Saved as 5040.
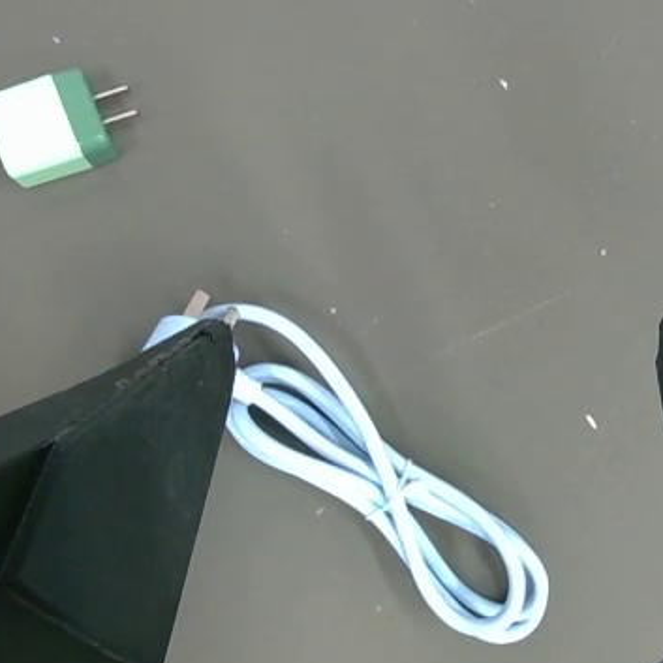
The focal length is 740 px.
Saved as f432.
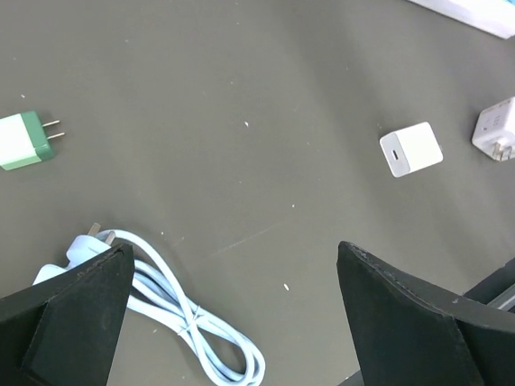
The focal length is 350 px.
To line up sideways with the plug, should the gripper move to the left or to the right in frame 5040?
left
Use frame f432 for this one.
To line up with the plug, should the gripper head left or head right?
left
